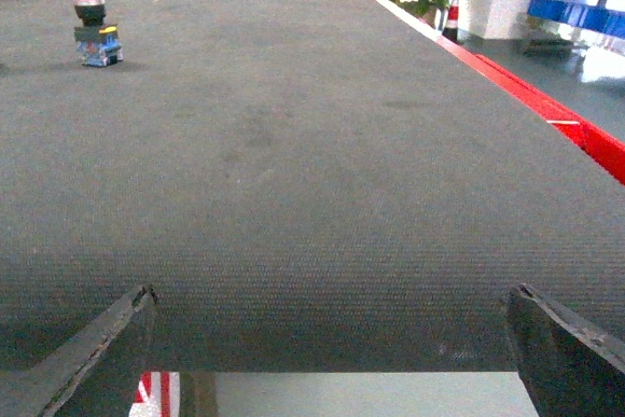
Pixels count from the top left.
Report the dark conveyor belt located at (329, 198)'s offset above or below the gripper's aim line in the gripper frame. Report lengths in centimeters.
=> down by 5.1
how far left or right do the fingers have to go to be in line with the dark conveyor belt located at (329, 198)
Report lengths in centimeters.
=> right by 1.3
